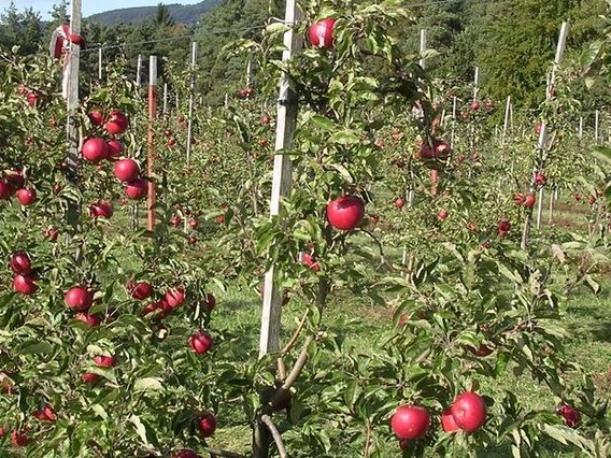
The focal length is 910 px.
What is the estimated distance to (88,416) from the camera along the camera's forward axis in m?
2.14

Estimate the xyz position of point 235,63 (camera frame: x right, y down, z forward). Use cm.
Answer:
(-231, -542, 2989)

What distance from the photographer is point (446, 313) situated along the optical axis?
7.09 ft

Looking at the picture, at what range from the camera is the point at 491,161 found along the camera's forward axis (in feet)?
50.3

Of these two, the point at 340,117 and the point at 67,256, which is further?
the point at 67,256

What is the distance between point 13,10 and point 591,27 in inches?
1234

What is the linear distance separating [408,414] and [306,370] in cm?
60

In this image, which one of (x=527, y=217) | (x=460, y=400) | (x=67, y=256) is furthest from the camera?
(x=527, y=217)

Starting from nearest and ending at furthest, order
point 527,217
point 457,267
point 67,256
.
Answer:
point 457,267, point 67,256, point 527,217

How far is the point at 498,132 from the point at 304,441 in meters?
17.4

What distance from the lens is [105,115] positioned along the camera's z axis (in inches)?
127

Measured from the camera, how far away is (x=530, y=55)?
28872 millimetres

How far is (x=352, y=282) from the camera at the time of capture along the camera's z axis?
247 cm

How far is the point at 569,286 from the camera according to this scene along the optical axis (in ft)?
8.95

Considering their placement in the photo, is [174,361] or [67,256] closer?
[174,361]

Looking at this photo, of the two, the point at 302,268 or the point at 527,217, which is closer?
the point at 302,268

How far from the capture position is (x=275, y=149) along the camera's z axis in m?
2.50

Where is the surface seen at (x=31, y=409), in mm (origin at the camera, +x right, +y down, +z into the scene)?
(-778, 512, 2550)

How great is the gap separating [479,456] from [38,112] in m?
3.32

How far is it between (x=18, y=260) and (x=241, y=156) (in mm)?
8141

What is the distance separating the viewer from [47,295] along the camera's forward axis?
2853 millimetres

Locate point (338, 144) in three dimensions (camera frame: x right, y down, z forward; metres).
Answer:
(0.08, -0.21, 2.31)

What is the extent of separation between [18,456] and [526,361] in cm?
339
